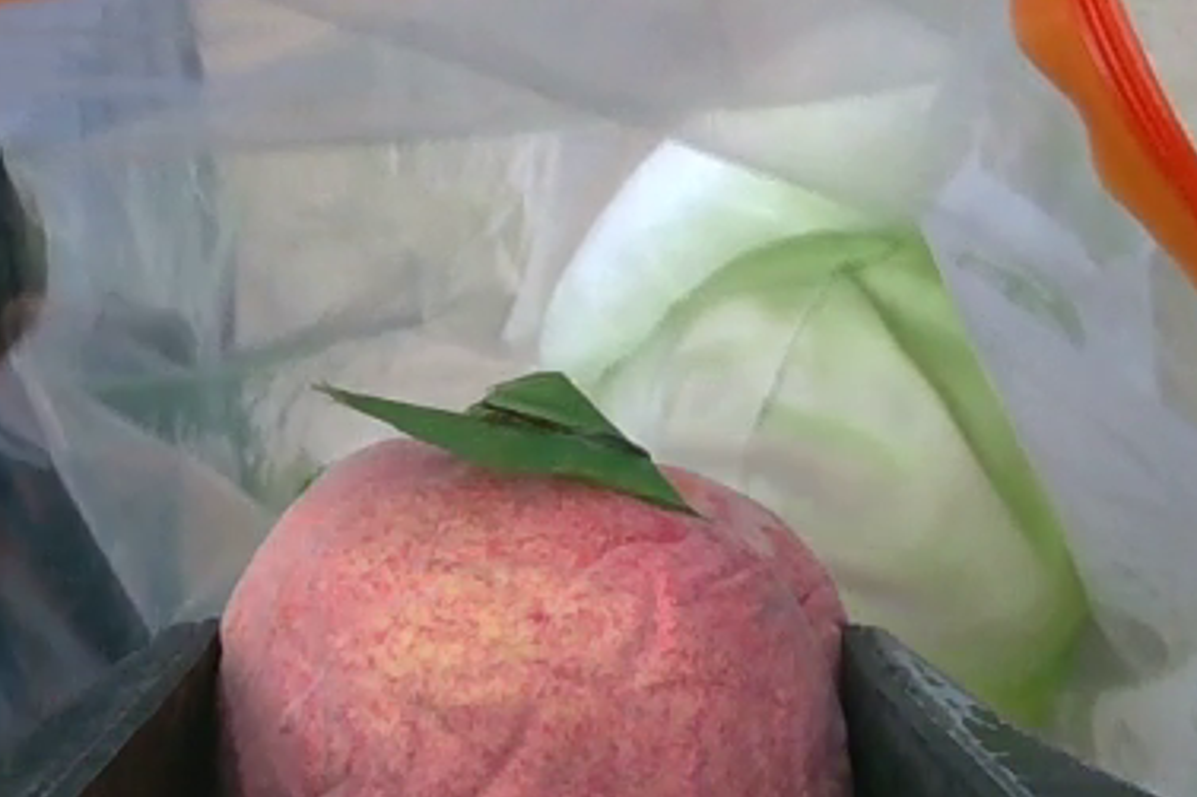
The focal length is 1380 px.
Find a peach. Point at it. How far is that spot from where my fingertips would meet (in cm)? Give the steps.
Where the fingertips would meet: pixel (535, 652), depth ~ 14.6 cm
Peach: pixel (538, 763), depth ~ 10.7 cm
Ahead = object depth - fingertip depth = 10.7 - 14.6 = -3.9 cm
Right of the fingertips ~ 0.1 cm
Down from the fingertips ~ -0.1 cm
Total distance = sqrt(ahead**2 + right**2 + down**2) = sqrt((-3.9)**2 + 0.1**2 + (-0.1)**2) = 3.9 cm
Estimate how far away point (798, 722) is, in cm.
11.7
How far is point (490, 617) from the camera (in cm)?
11.3
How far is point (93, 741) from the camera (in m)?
0.10
